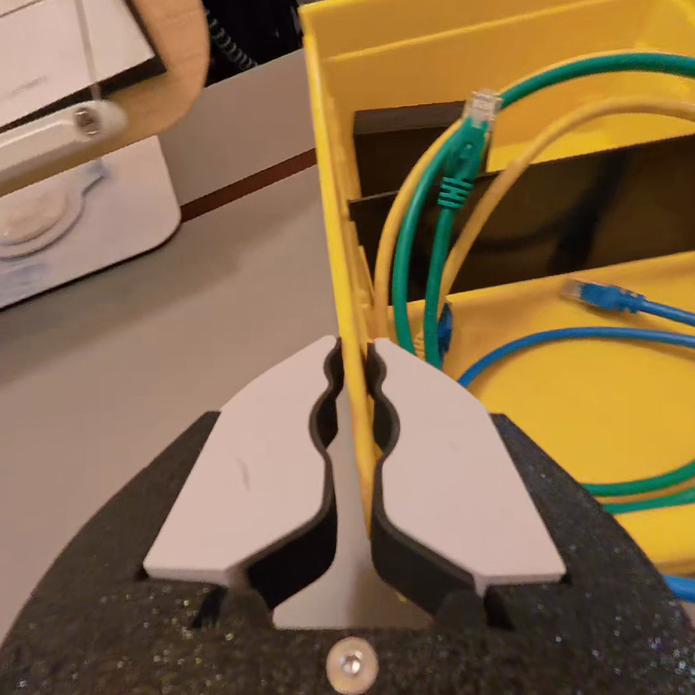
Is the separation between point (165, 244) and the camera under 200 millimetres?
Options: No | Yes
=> No
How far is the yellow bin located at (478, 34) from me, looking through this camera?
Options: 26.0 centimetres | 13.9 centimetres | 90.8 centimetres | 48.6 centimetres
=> 26.0 centimetres
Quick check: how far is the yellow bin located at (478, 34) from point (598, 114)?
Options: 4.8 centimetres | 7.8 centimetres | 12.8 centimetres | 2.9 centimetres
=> 12.8 centimetres
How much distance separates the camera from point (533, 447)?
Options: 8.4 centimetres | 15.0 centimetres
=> 8.4 centimetres
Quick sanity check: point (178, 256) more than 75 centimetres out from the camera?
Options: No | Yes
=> No
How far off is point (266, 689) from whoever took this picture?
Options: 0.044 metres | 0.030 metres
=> 0.044 metres
